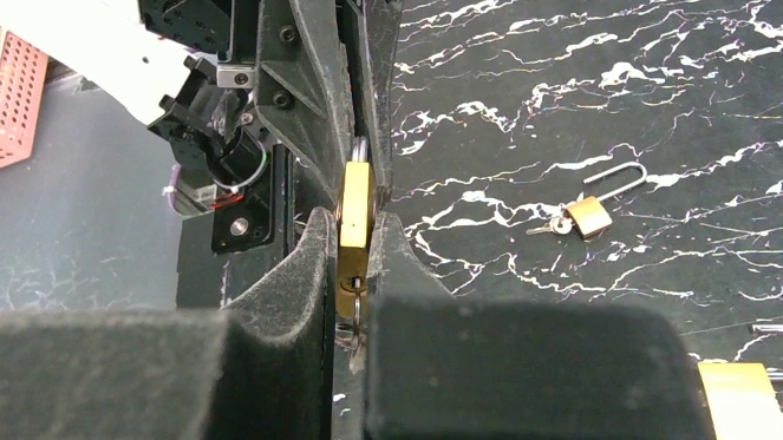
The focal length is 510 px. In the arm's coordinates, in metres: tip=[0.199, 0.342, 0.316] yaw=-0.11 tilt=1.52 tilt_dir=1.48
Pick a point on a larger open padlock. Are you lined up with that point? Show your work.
Larger open padlock: pixel (742, 391)
Where the gripper would land if lowered vertically: (494, 416)
Gap right in the image ≈ 0.162 m
Gap up in the image ≈ 0.001 m
Image right, in the arm's axes = (cos(yaw), sin(yaw)) = (cos(-0.11), sin(-0.11)) = (0.994, -0.110)
Image up, in the arm's axes = (-sin(yaw), cos(yaw)) = (0.110, 0.994)
Move = gap right × image right + gap up × image up = 0.162 × (0.994, -0.110) + 0.001 × (0.110, 0.994) = (0.161, -0.017) m
New position = tip + move = (0.199, 0.342) + (0.161, -0.017) = (0.360, 0.325) m
Length of the move = √(0.161² + (-0.017)²) = 0.162 m
Lined up (within 0.02 m)? 0.162 ≥ 0.02, so no
